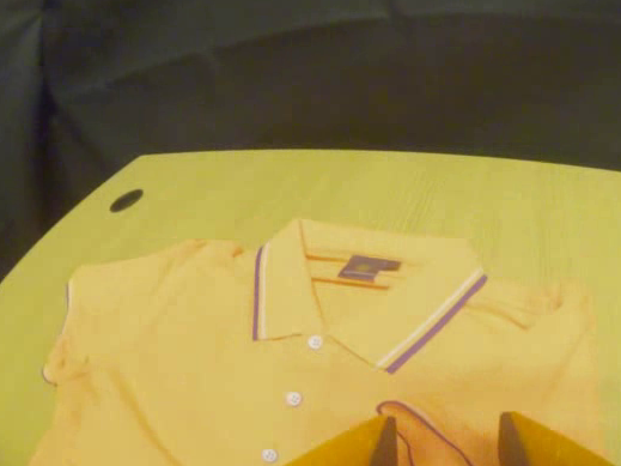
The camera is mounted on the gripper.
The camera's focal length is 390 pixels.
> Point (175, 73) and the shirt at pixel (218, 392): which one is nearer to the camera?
The shirt at pixel (218, 392).
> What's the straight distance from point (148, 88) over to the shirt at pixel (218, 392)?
About 60.6 cm.
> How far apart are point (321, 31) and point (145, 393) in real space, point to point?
About 45.0 cm.
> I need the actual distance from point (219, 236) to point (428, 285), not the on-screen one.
About 21.7 cm.
